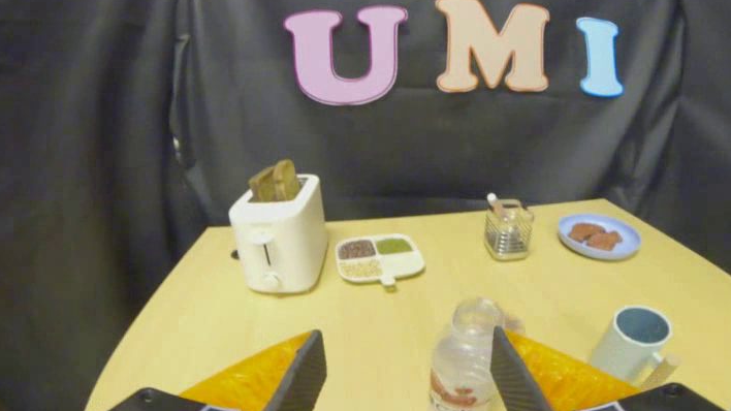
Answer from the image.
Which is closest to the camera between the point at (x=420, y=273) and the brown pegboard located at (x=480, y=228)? I can't tell, because I don't see any brown pegboard.
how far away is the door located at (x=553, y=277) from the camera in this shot I'd need a view that shows the door, and this one doesn't.
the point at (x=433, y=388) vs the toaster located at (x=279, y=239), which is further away Looks like the toaster located at (x=279, y=239).
